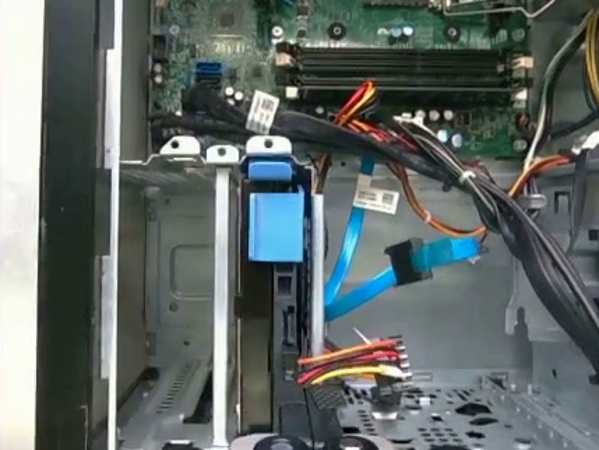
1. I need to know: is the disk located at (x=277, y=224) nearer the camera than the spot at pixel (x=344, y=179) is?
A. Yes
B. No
A
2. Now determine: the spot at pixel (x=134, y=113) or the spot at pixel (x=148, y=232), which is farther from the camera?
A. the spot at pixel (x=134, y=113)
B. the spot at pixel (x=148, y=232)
B
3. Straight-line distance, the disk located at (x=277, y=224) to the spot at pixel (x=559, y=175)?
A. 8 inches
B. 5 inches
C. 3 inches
A
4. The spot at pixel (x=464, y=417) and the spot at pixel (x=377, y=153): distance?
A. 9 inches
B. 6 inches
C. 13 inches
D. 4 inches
B
